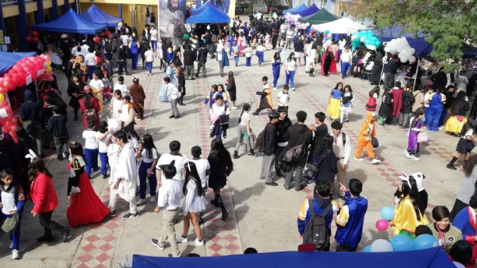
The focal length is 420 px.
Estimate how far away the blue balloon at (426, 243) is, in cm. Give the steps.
Edge pixels: (413, 243), (437, 239)
True size ≈ 25.8 cm
Size in pixels = √((437 - 413)² + (243 - 239)²) = 24 px
Depth = focal length · true size / size in pixels = 420 · 25.8 / 24 = 451.5 cm
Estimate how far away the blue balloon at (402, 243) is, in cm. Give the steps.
Edge pixels: (390, 242), (413, 242)
True size ≈ 25.6 cm
Size in pixels = 413 - 390 = 23 px
Depth = focal length · true size / size in pixels = 420 · 25.6 / 23 = 467.5 cm
